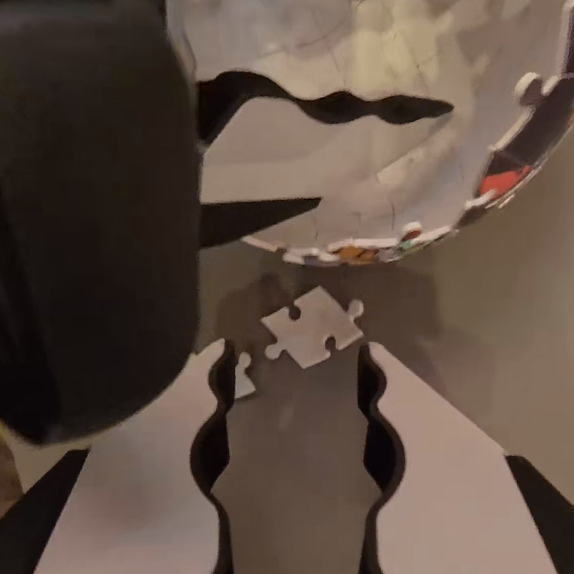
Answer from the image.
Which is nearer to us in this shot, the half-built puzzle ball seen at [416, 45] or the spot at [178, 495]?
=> The spot at [178, 495].
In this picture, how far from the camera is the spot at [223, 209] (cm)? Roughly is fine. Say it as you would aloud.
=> Fifteen centimetres.
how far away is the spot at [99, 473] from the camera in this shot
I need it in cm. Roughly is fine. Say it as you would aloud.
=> Eight centimetres.
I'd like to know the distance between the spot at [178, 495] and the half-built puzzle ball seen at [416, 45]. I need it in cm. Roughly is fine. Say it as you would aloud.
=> Sixteen centimetres.
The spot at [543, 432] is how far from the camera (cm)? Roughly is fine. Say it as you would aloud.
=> Fifteen centimetres.
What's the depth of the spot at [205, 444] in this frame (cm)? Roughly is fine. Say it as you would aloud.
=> Nine centimetres.
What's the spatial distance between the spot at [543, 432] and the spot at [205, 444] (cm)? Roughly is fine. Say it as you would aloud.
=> Eleven centimetres.
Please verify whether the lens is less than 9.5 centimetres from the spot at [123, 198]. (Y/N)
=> Y.
